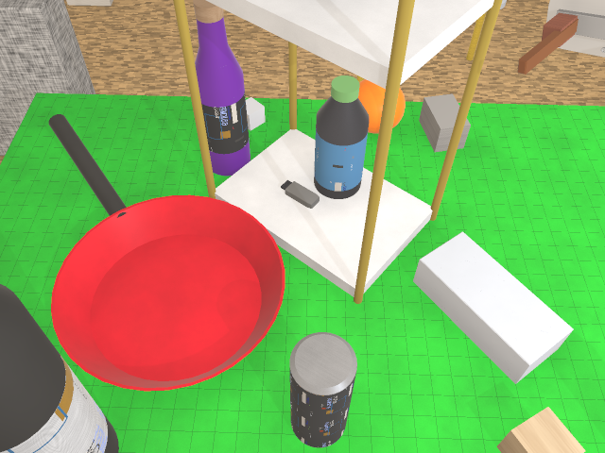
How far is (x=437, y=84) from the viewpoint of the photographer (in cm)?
216.0

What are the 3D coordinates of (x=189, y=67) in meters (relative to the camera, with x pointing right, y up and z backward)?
(-0.111, 0.157, -0.555)

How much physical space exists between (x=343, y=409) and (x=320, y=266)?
20.1 cm

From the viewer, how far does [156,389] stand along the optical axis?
515mm

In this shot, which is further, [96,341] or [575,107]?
[575,107]

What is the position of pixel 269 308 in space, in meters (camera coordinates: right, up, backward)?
(-0.034, -0.086, -0.590)

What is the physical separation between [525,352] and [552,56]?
2.08 m

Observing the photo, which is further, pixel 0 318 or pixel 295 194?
pixel 295 194

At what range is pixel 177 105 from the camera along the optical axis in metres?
0.83

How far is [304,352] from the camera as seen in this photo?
44.2 centimetres

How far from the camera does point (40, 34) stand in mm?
1527

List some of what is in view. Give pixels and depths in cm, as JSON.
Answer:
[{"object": "bottle", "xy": [340, 141], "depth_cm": 62.2}, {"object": "box", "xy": [491, 306], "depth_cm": 57.3}]

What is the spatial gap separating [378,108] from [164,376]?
42.8 cm

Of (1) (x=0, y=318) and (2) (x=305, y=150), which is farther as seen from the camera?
(2) (x=305, y=150)

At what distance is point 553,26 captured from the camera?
0.50m

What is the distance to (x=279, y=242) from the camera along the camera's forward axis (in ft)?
2.19

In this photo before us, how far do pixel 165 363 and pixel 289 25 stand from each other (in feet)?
1.15

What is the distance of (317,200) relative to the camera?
687 mm
